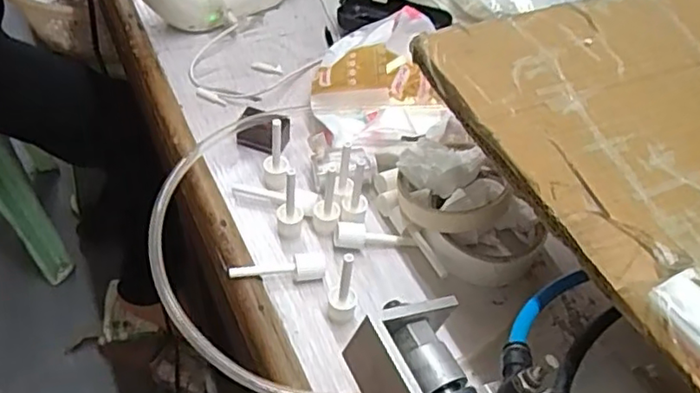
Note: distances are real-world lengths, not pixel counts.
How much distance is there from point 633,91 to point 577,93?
1.46 inches

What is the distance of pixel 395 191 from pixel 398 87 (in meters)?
0.12

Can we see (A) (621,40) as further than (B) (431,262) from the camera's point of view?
No

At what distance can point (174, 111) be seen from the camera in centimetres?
52.5

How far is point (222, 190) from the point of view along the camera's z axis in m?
0.49

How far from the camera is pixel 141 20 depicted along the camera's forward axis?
61.1 cm

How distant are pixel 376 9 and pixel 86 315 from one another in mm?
830

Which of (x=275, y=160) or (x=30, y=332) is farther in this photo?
(x=30, y=332)

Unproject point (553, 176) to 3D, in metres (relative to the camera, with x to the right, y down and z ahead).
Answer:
(0.106, -0.011, 0.326)

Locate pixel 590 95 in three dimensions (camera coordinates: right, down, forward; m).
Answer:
(0.143, -0.060, 0.372)

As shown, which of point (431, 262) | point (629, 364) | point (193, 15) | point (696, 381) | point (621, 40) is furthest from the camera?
point (193, 15)

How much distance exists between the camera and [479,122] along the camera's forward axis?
35.0cm

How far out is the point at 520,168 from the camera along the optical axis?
13.03 inches

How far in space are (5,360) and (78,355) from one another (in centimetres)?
11.9

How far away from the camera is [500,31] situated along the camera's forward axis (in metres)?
0.41

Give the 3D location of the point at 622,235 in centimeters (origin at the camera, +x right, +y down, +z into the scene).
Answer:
(13.2, 1.9, 30.3)

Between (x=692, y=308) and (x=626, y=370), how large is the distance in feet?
0.33

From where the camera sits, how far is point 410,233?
1.515 ft

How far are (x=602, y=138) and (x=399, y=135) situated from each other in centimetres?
17.3

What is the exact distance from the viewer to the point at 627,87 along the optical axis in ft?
1.25

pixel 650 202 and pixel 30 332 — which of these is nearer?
pixel 650 202

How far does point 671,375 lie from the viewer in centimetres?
35.7

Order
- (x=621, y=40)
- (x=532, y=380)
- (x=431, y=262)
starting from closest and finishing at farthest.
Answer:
(x=532, y=380) → (x=621, y=40) → (x=431, y=262)
